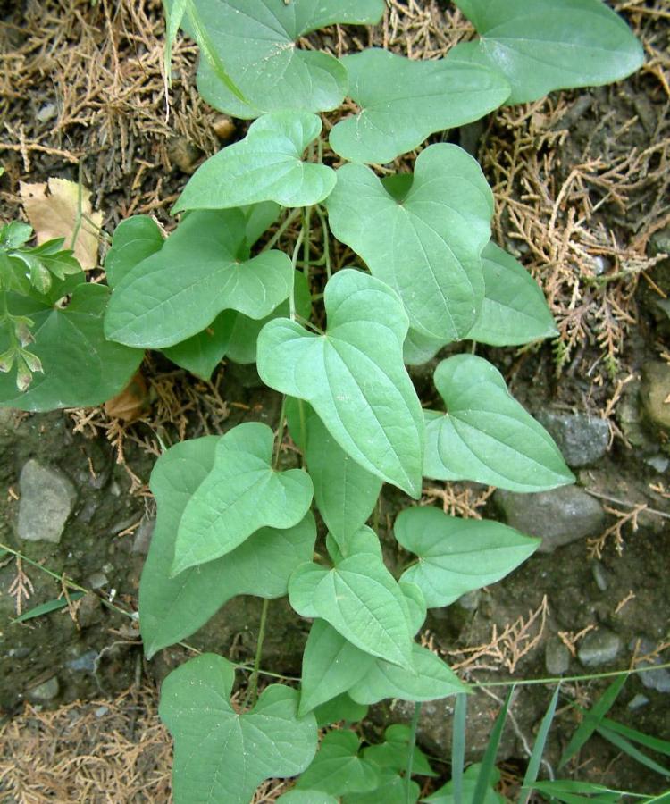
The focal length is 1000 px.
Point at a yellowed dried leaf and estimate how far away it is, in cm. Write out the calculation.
Pixel: (62, 216)
Opposite edges: (24, 181), (96, 263)
Apparent size = sqrt((96 - 24)^2 + (263 - 181)^2) = 109 px
True size: about 4.2 cm
Depth = focal length * true size / apparent size = 1000 * 4.2 / 109 = 38.5 cm
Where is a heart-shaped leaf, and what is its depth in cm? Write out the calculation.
Pixel: (354, 377)
Opposite edges: (327, 286), (413, 495)
Apparent size = sqrt((413 - 327)^2 + (495 - 286)^2) = 226 px
True size: about 7.1 cm
Depth = focal length * true size / apparent size = 1000 * 7.1 / 226 = 31.4 cm
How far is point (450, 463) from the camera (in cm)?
35.3
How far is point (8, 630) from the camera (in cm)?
39.6
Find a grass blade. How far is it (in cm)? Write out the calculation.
Pixel: (592, 719)
Opposite edges: (558, 766), (626, 674)
Apparent size = sqrt((626 - 558)^2 + (766 - 674)^2) = 114 px
True size: about 4.4 cm
Depth = focal length * true size / apparent size = 1000 * 4.4 / 114 = 38.6 cm
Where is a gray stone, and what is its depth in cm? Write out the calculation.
Pixel: (552, 515)
Opposite edges: (500, 508), (604, 520)
Apparent size = sqrt((604 - 500)^2 + (520 - 508)^2) = 105 px
True size: about 4.1 cm
Depth = focal length * true size / apparent size = 1000 * 4.1 / 105 = 39.0 cm
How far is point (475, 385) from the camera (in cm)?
36.0
